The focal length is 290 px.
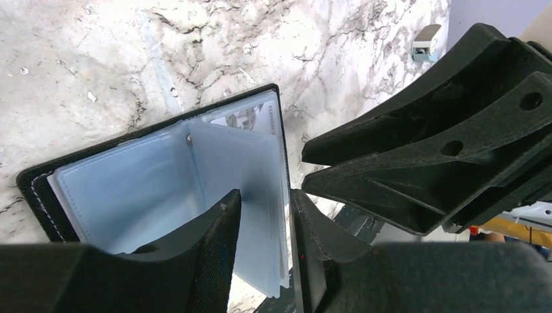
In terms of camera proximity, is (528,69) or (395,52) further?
(395,52)

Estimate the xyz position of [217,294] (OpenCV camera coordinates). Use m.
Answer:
(-0.020, 0.048, 0.098)

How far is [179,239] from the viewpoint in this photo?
82 mm

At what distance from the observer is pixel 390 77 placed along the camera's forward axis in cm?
38.2

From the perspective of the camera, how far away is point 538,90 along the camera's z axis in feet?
0.362

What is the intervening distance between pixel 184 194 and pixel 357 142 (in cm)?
11.1

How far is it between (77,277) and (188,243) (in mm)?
43

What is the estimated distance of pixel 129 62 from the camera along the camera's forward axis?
5.42 inches

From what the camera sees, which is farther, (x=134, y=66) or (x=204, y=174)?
(x=204, y=174)

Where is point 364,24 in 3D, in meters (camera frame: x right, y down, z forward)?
(0.094, -0.139, 0.300)

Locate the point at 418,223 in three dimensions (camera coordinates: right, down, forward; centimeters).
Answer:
(8.5, 4.0, 16.9)

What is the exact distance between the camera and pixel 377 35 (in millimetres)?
328

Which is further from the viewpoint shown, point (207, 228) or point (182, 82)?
point (182, 82)

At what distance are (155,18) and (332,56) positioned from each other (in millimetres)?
170

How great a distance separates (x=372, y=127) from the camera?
17.1 centimetres

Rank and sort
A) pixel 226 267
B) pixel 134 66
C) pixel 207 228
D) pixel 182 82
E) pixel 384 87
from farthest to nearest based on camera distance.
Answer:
1. pixel 384 87
2. pixel 182 82
3. pixel 134 66
4. pixel 226 267
5. pixel 207 228

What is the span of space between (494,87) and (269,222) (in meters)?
0.135

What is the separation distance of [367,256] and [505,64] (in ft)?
0.508

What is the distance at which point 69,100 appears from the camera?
0.404 feet

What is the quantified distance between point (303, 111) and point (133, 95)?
0.476 ft

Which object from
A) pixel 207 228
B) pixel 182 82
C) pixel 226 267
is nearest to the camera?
pixel 207 228

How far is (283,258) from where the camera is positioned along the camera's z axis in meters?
0.148

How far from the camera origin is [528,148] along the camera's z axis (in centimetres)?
11.8
